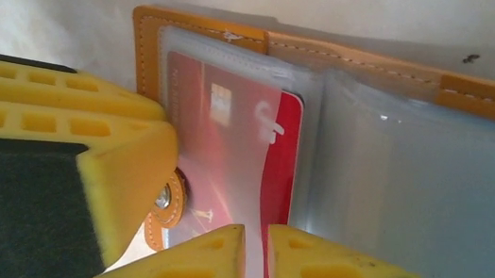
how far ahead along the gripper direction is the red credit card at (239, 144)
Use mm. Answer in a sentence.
Depth-wise, along the approach, the red credit card at (239, 144) lies in front of the fingers by 21 mm.
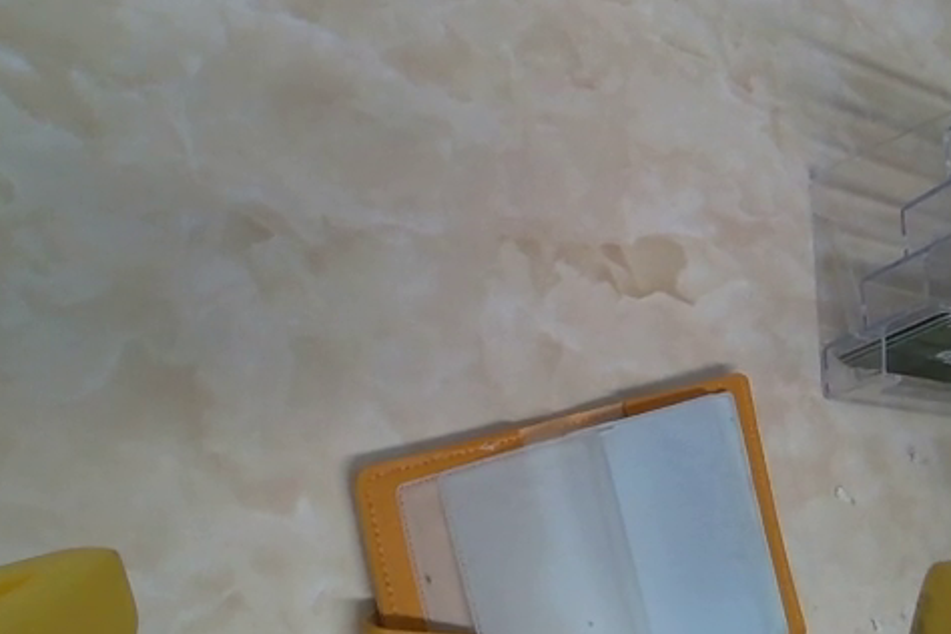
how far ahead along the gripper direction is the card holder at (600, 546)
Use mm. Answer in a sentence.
Depth-wise, along the approach, the card holder at (600, 546) lies in front of the fingers by 131 mm.
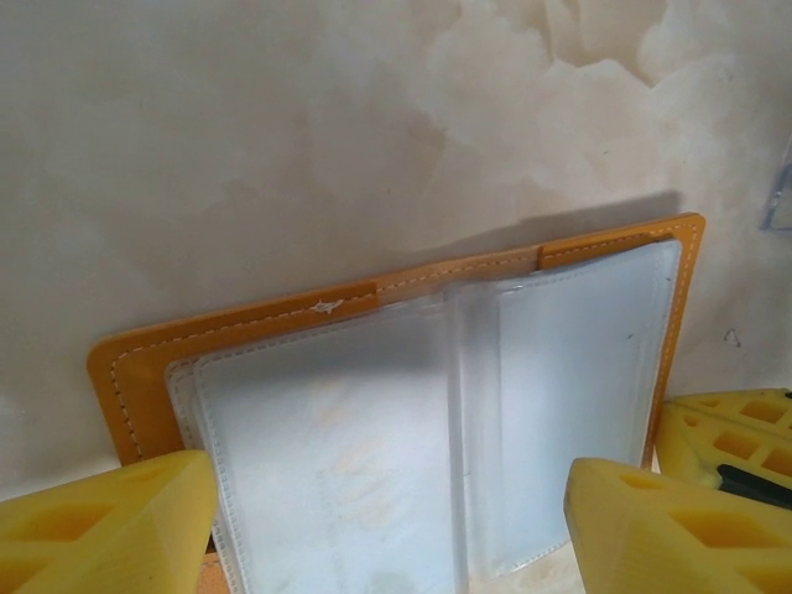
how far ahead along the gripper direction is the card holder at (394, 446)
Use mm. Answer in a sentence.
Depth-wise, along the approach, the card holder at (394, 446) lies in front of the fingers by 20 mm.
